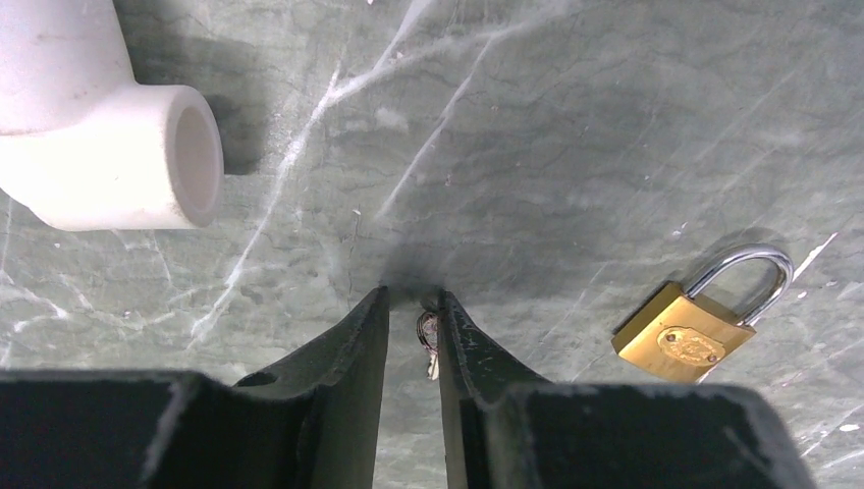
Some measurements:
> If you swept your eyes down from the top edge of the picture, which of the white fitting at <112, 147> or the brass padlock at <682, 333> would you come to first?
the white fitting
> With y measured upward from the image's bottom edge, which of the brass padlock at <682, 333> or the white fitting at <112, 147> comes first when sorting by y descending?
the white fitting
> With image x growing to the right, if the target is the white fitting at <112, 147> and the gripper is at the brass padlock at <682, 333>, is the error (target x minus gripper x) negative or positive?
negative
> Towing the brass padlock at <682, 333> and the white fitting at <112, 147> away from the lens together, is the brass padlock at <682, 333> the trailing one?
no
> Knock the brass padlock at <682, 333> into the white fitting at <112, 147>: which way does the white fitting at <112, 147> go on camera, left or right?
left
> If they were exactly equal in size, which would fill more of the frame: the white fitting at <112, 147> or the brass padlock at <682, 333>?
the white fitting
